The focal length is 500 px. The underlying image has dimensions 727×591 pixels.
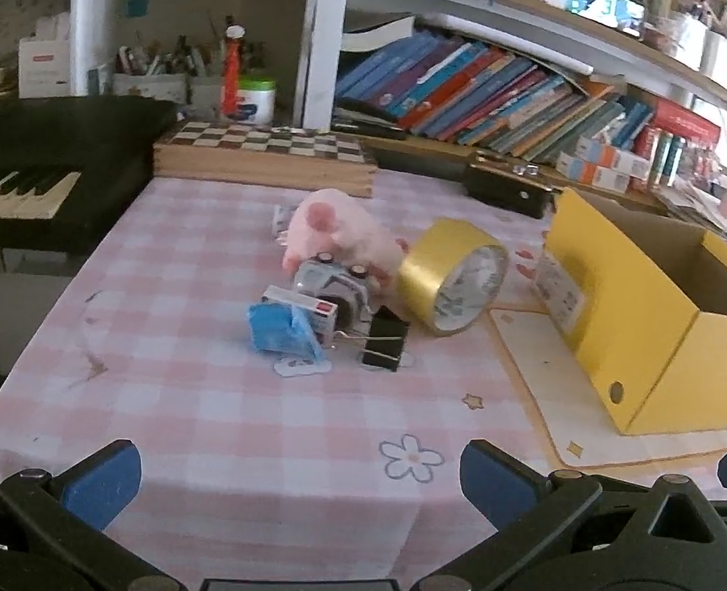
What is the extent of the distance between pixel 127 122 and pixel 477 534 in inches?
26.25

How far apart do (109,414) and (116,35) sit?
0.882m

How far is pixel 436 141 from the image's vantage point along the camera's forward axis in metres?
0.851

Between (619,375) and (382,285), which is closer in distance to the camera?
(619,375)

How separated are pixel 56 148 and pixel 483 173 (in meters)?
0.607

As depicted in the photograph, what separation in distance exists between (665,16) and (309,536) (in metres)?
0.971

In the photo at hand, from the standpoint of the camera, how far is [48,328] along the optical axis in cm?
32.3

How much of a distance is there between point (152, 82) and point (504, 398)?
79.3 cm

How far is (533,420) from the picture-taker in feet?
1.133

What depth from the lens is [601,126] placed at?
2.816ft

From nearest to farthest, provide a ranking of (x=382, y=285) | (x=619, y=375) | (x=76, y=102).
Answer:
(x=619, y=375) < (x=382, y=285) < (x=76, y=102)

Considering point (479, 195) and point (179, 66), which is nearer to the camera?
point (479, 195)

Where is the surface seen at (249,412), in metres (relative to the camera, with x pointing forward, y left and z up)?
(0.301, 0.071, -0.074)

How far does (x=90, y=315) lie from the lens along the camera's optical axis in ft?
1.139

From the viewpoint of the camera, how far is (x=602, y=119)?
852mm

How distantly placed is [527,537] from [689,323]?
0.983 feet

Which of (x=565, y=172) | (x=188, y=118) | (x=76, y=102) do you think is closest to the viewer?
(x=76, y=102)

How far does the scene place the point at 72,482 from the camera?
0.086 meters

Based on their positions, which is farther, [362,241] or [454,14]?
[454,14]

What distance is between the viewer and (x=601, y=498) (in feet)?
0.275

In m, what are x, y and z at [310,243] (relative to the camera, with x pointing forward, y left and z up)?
(0.416, 0.044, 0.044)

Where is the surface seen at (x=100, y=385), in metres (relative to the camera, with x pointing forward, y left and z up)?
(0.291, 0.172, -0.058)

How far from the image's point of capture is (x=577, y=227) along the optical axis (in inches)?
17.47
